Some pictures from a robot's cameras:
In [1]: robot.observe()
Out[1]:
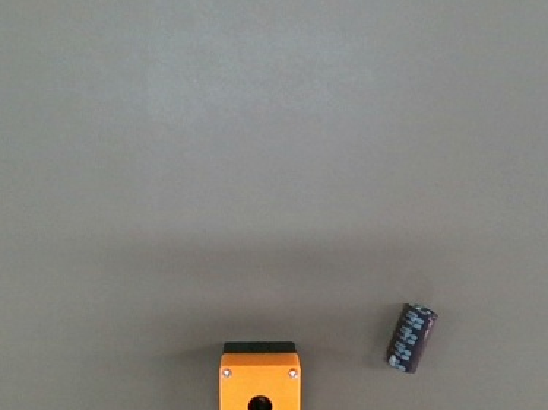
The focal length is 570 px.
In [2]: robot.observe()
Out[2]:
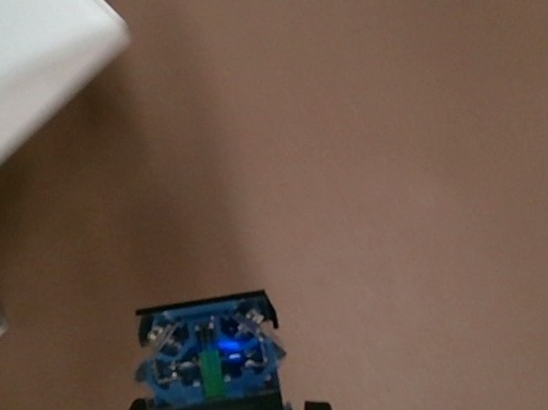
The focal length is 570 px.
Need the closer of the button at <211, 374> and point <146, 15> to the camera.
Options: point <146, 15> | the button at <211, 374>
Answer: the button at <211, 374>
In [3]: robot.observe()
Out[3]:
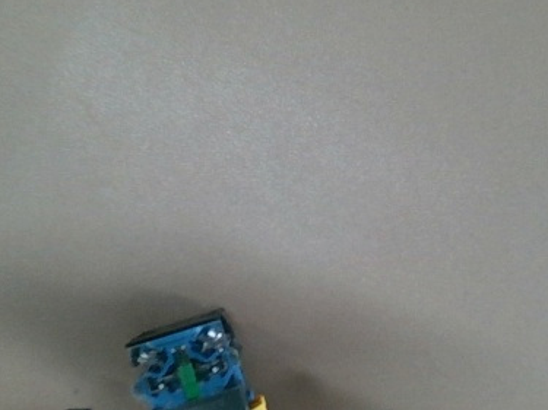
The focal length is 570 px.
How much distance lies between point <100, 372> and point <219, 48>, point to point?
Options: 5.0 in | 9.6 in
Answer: 5.0 in
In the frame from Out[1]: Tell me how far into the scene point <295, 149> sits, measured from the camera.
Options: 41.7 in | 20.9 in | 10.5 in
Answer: 20.9 in
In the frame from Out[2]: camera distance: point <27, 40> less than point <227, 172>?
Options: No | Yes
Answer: Yes
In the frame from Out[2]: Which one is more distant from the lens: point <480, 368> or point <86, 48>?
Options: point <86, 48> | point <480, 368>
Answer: point <480, 368>
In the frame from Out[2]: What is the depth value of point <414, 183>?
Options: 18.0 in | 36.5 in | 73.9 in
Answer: 18.0 in
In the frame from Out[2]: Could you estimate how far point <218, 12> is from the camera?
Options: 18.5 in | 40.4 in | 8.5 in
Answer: 18.5 in
